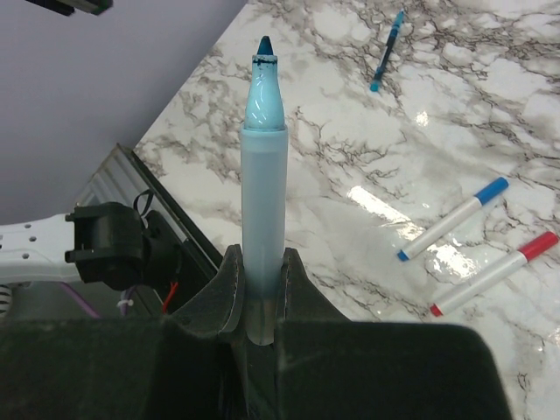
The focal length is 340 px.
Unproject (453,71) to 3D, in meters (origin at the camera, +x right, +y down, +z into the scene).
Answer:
(0.194, -0.160, 0.386)

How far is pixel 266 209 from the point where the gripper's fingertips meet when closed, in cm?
4.9

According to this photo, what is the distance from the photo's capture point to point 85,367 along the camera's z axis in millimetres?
32

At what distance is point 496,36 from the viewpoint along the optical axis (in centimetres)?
37.6

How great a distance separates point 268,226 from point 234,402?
49mm

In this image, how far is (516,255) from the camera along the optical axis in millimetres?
298

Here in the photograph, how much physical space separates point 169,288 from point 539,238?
424mm

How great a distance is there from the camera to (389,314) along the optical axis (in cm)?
33.9

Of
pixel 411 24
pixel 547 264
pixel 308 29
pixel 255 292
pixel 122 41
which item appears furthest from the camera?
pixel 122 41

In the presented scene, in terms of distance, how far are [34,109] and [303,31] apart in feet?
1.41

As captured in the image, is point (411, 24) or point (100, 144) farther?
point (100, 144)

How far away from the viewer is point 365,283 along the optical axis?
35.9 centimetres

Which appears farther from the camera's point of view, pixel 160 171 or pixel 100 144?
pixel 100 144

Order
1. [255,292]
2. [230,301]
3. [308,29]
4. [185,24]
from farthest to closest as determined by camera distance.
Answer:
1. [185,24]
2. [308,29]
3. [255,292]
4. [230,301]

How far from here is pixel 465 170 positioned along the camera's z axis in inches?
13.70

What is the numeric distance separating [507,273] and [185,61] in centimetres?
59.9

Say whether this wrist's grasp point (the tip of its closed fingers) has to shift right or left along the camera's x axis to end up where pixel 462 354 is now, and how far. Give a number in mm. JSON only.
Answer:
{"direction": "right", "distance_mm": 23}

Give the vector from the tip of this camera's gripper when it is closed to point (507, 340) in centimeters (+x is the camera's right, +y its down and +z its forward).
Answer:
(19.8, 9.0, 14.1)

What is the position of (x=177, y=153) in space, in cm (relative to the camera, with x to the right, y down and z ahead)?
(-17.1, -9.5, 55.9)

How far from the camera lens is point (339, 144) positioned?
1.391ft

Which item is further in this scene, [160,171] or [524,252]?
[160,171]

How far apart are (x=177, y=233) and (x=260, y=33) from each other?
0.35m

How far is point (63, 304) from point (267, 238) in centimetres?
60.5

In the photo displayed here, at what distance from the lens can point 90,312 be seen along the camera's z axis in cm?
53.1

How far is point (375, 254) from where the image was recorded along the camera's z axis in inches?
14.31

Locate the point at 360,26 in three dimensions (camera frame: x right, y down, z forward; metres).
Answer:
(0.107, -0.254, 0.467)

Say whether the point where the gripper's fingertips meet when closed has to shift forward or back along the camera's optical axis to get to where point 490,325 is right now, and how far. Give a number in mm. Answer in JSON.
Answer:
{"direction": "forward", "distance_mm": 149}
